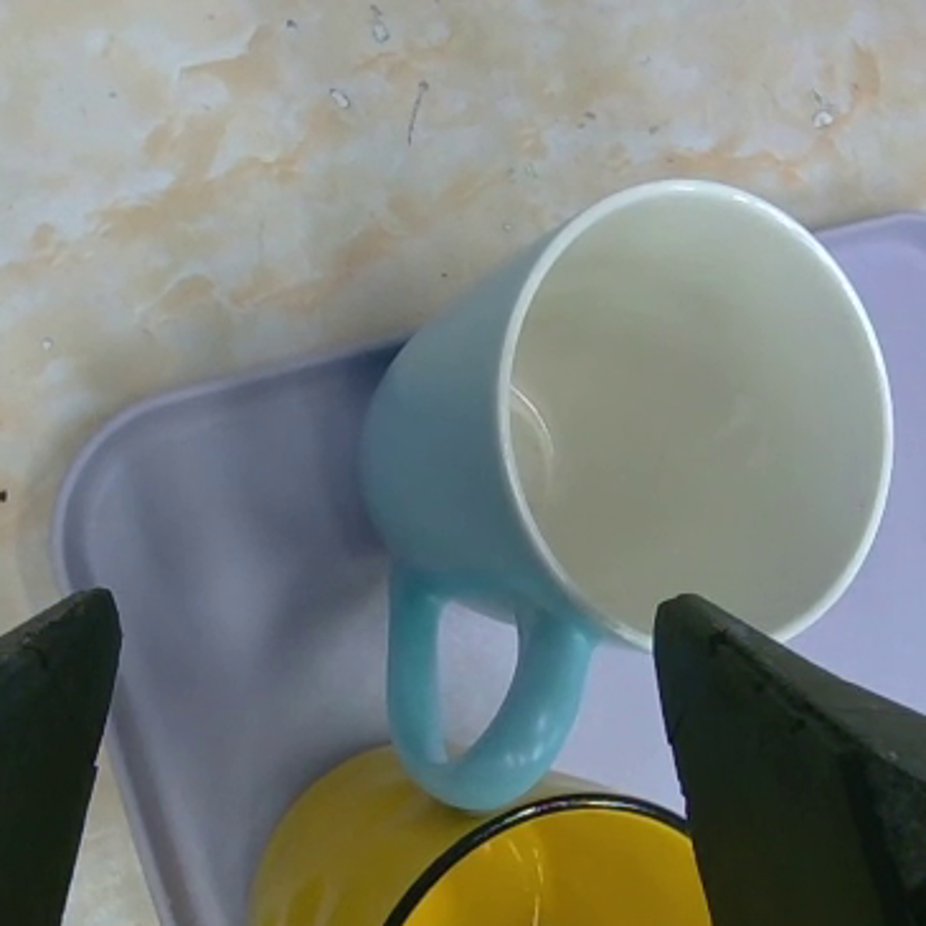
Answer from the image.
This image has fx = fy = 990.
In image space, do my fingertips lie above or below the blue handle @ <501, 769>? above
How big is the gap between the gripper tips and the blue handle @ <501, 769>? 3.6 centimetres
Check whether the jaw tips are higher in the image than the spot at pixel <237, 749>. yes
